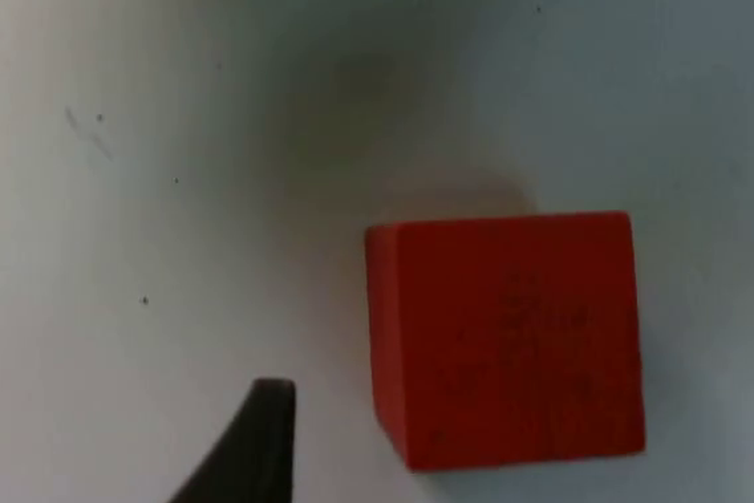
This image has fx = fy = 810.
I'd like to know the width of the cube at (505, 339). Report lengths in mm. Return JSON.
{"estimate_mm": 62}

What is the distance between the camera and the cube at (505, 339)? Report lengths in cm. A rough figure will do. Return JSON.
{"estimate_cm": 16}

